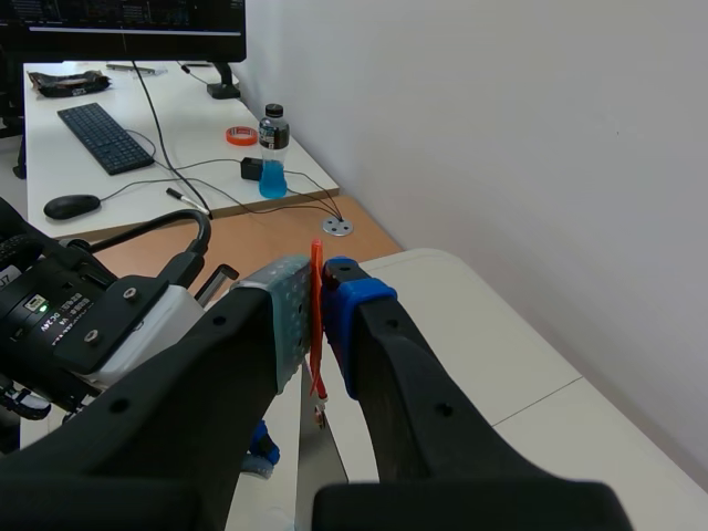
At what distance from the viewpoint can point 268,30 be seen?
132.8 centimetres

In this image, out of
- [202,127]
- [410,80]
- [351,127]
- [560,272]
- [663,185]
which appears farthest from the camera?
[202,127]

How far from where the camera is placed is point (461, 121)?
75.6 centimetres

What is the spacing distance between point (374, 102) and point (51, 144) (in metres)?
0.851

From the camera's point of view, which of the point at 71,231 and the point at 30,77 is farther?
the point at 30,77

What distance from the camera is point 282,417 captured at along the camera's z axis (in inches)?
16.55

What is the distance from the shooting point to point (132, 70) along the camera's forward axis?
156.9cm

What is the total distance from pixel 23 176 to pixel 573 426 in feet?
8.529

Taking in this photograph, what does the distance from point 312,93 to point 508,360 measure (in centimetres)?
93.9

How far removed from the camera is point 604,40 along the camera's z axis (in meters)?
0.527

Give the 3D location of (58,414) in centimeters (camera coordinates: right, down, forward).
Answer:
(-27.5, 13.8, 38.8)

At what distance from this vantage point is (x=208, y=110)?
1.399 m

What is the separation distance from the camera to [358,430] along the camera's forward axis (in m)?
0.421

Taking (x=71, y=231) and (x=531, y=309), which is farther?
(x=71, y=231)

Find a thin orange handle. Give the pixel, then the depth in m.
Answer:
[315, 320], 0.126 m

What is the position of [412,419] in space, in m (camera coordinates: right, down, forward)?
(0.007, 0.023, 0.063)

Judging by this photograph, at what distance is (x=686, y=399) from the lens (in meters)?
0.544

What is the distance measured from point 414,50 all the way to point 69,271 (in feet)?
2.522
